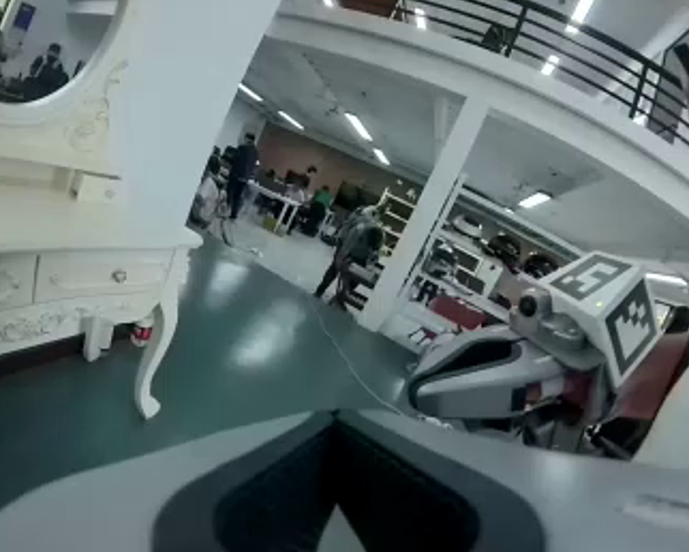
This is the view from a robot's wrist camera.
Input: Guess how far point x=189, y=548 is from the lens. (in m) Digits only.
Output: 0.044
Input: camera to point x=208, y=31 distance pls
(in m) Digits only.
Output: 1.075
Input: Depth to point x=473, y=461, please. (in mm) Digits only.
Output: 76
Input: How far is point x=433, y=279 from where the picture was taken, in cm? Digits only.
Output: 352.1
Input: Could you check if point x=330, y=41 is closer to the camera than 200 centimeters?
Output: No.
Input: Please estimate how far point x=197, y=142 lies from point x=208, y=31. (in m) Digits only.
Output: 0.523
